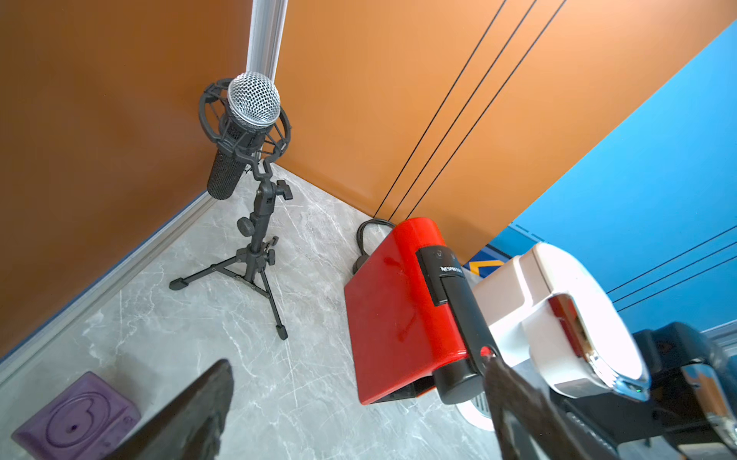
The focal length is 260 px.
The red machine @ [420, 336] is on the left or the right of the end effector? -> right
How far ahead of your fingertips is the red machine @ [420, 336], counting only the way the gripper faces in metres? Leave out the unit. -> 0.140
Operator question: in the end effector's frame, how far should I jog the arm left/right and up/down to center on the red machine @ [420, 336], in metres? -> 0.067 to the right, 0.142 down
